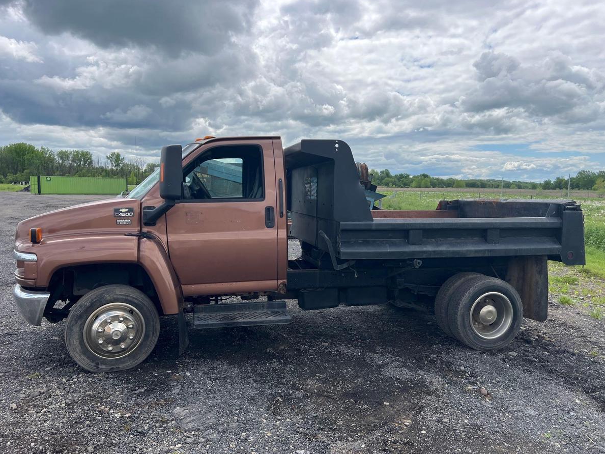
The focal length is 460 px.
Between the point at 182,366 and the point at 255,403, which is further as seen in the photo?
the point at 182,366

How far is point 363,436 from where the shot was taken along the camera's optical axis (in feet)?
11.7

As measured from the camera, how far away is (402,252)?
488cm

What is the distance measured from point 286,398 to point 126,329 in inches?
66.1

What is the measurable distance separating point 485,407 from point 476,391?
0.32 meters

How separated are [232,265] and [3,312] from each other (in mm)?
3986

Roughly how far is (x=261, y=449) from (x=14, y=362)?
3.02m

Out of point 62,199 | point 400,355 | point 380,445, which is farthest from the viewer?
point 62,199

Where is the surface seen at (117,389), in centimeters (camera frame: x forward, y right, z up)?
(421, -168, -148)

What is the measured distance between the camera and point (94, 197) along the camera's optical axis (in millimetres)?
41344

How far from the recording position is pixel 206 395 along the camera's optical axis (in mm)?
4139

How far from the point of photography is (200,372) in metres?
4.62

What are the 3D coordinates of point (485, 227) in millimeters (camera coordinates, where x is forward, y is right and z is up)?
(5085, 2011, -3)

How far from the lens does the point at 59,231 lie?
177 inches

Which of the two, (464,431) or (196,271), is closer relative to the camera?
(464,431)

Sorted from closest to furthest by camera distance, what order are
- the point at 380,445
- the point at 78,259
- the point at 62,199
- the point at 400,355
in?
the point at 380,445 < the point at 78,259 < the point at 400,355 < the point at 62,199

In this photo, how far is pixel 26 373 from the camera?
450 centimetres

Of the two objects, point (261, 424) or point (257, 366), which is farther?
point (257, 366)

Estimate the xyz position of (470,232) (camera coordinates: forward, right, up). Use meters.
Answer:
(5.12, 1.86, -0.06)

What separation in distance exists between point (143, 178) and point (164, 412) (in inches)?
115

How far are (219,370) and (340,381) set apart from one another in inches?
48.4

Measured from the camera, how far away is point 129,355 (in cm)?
451

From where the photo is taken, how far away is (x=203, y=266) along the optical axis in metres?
4.75
